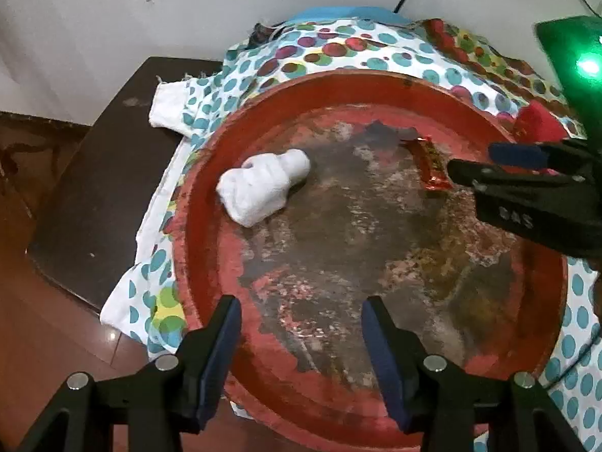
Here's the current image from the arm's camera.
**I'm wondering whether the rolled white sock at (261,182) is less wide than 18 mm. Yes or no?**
no

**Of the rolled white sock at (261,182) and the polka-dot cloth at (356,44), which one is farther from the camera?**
the polka-dot cloth

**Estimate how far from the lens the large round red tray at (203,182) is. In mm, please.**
226 mm

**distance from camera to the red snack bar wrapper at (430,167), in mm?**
253 mm

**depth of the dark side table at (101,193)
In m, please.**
0.419 m

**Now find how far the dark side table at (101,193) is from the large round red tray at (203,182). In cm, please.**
30.7 cm

